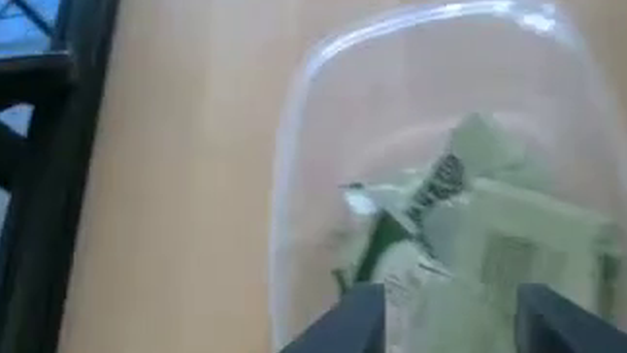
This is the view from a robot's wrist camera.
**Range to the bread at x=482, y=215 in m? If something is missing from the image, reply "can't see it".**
can't see it

**Locate the bin and estimate the distance from the camera (m). If something is missing from the image, reply "can't see it".**
x=329, y=101, 0.25m

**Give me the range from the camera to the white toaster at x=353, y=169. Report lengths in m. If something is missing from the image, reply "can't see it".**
can't see it

**Need to know if pixel x=297, y=47 is further from the camera than pixel x=626, y=169.**
yes

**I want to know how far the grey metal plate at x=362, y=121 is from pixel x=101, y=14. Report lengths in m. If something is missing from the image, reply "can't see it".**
can't see it

